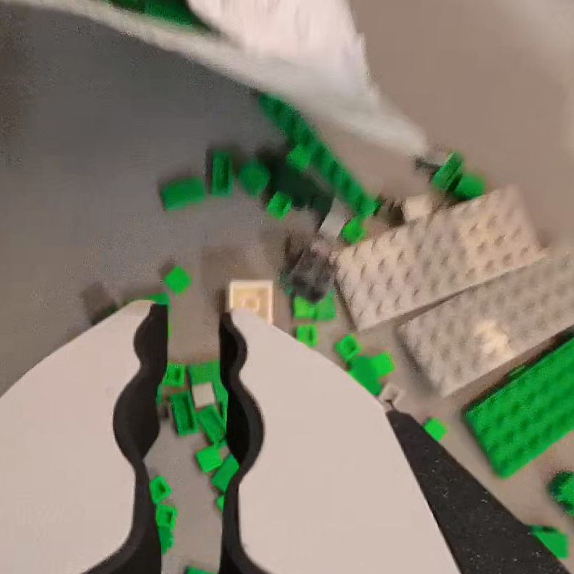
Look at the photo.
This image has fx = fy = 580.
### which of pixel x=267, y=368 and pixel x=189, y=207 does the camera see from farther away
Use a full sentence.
Given pixel x=267, y=368 and pixel x=189, y=207, the farther one from the lens is pixel x=189, y=207.

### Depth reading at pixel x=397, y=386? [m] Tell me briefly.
Along the camera's viewing axis, pixel x=397, y=386 is 0.236 metres out.

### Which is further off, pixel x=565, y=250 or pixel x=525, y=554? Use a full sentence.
Of pixel x=565, y=250 and pixel x=525, y=554, the one with the larger depth is pixel x=565, y=250.

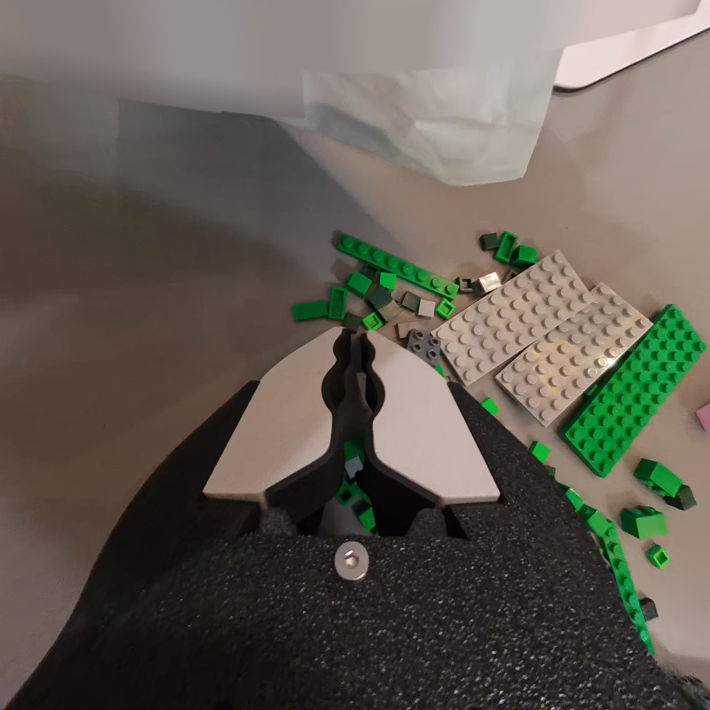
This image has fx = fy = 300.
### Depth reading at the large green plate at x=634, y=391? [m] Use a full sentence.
Along the camera's viewing axis, the large green plate at x=634, y=391 is 0.152 metres out.

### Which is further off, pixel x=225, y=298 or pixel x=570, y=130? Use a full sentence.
Of pixel x=225, y=298 and pixel x=570, y=130, the one with the larger depth is pixel x=570, y=130.

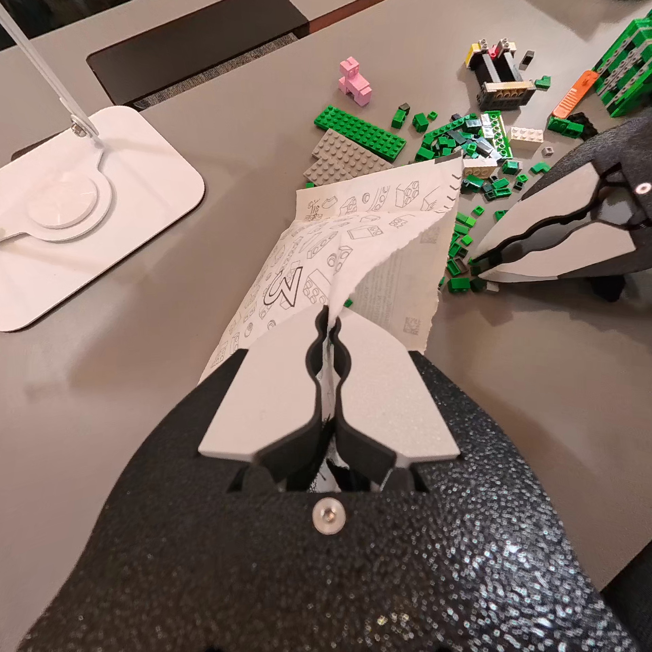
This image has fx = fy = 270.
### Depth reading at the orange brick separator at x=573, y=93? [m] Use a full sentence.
Along the camera's viewing axis, the orange brick separator at x=573, y=93 is 0.302 metres out.

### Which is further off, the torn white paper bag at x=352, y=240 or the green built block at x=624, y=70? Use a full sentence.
Of the torn white paper bag at x=352, y=240 and the green built block at x=624, y=70, the one with the larger depth is the green built block.

